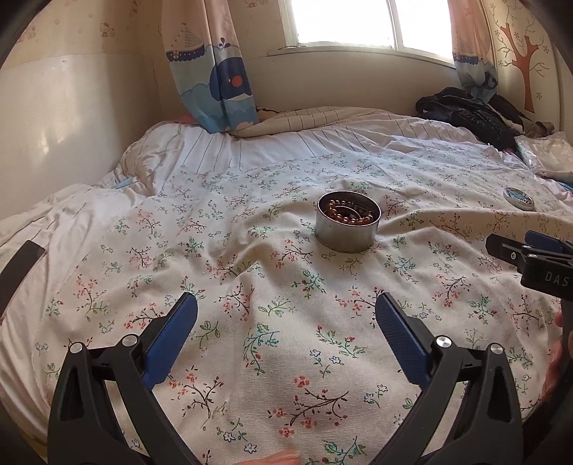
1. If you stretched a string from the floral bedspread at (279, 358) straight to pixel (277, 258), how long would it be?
approx. 0.139 m
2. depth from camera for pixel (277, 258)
approx. 0.281 m
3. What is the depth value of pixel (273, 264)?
approx. 0.280 m
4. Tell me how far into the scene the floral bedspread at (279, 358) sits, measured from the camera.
approx. 0.162 m
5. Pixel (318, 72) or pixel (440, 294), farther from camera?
pixel (318, 72)
